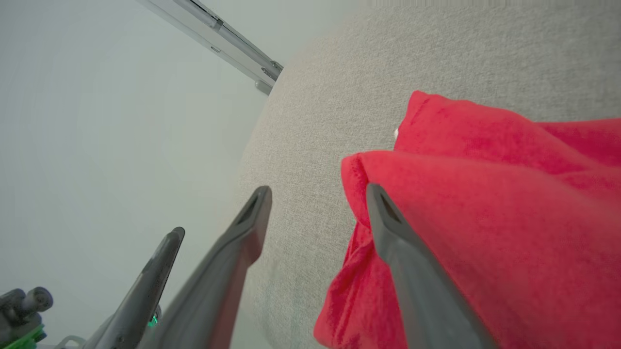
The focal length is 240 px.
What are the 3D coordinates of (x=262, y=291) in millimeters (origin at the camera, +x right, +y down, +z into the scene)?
(-57, 143, 286)

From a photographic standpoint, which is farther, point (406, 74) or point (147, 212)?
point (147, 212)

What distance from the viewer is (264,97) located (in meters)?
1.13

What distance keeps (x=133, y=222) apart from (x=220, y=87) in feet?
1.98

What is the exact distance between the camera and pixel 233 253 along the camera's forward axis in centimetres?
7.5

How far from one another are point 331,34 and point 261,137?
215mm

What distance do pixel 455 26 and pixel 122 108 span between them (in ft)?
2.88

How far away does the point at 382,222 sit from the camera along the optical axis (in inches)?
3.25

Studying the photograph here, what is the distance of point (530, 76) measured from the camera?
140 millimetres

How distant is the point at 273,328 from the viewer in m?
0.26

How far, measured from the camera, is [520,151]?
0.372 ft

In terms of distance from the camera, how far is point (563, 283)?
0.07 metres

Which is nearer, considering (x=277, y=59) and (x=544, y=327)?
(x=544, y=327)

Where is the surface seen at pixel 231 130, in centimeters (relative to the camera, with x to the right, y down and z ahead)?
(-34.1, -18.3, 104.4)

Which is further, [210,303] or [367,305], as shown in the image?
[367,305]

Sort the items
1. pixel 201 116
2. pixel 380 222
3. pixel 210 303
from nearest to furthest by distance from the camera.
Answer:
pixel 210 303 < pixel 380 222 < pixel 201 116

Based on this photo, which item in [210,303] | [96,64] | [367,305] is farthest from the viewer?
[96,64]

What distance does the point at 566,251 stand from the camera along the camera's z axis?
73 mm

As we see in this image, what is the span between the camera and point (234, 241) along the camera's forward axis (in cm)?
7.9

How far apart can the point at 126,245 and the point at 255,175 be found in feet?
2.11

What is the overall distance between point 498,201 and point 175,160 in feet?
3.31

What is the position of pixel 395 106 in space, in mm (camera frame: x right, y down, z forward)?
(76, -59, 214)
